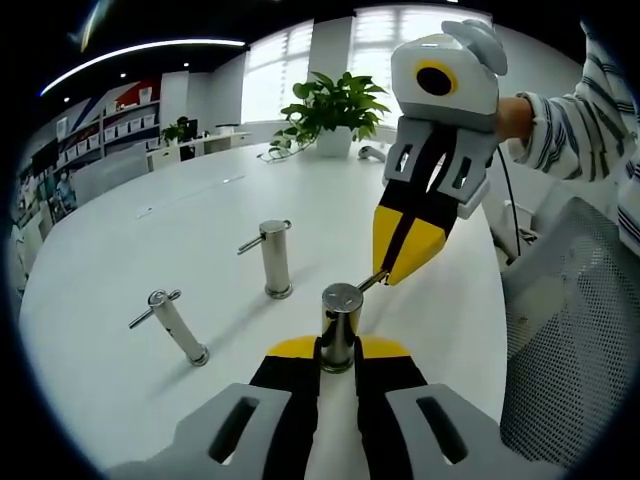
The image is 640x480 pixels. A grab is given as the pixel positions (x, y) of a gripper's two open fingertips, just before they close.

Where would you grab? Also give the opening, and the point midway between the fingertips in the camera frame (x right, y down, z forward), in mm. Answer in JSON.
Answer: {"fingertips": [[256, 254], [293, 266]], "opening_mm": 35, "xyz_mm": [-48, 12, 164]}

